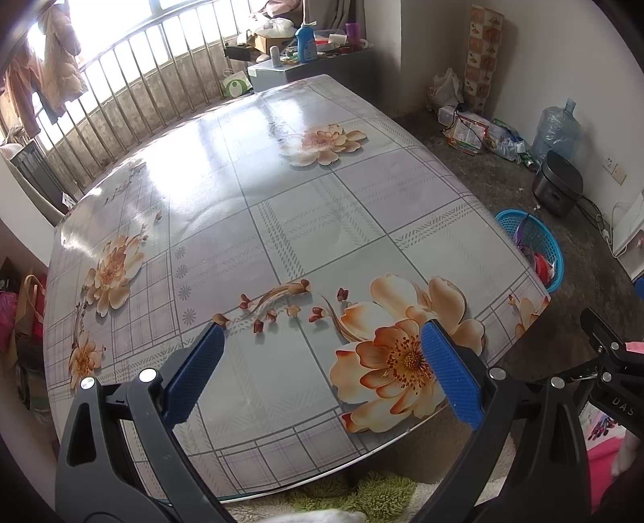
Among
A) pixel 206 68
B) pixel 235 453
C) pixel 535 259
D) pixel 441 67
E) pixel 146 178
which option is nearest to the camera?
pixel 235 453

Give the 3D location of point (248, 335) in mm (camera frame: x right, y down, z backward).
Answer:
(-56, 59, -172)

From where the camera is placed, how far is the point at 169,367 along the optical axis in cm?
6.8

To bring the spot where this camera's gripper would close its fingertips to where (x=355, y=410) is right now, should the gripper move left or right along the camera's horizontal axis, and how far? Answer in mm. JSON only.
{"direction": "right", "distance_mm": 20}

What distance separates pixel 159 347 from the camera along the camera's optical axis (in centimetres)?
16.9

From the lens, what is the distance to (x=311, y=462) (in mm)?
118

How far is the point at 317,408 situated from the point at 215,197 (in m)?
0.239

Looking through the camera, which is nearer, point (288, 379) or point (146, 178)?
point (288, 379)

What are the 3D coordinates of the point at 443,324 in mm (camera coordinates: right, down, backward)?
(85, 49, -158)

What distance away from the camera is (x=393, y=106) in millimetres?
1215

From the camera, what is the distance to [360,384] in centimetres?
14.3

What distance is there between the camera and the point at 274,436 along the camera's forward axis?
128 mm

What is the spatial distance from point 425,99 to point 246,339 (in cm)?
160.8

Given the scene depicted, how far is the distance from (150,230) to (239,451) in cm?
25.9

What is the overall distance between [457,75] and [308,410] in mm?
1753

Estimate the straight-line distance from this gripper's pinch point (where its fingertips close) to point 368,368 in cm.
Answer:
5.2

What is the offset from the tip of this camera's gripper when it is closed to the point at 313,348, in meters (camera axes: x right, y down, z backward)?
(-0.007, 0.029, -0.031)

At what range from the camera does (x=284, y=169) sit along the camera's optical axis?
0.888 feet

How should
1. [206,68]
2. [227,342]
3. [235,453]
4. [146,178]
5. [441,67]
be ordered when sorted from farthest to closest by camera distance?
[206,68] > [441,67] > [146,178] > [227,342] > [235,453]

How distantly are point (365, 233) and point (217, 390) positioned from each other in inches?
6.86

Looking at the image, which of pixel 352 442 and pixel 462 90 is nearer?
pixel 352 442

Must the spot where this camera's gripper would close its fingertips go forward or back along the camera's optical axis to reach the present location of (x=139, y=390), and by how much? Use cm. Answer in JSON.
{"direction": "back", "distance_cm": 7.9}

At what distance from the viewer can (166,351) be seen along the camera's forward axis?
0.549 feet

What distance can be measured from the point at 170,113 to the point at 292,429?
2.466 metres

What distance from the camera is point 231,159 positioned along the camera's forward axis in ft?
0.980

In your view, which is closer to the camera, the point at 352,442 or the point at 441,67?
the point at 352,442

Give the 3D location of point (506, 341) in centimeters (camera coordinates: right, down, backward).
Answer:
(13.9, 6.5, -14.3)
